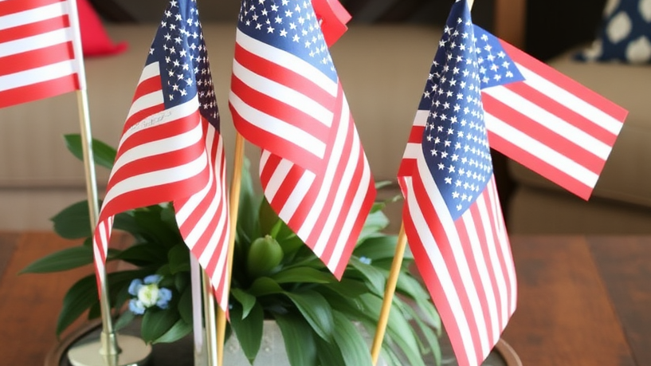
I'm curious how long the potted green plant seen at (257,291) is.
roughly 28 cm
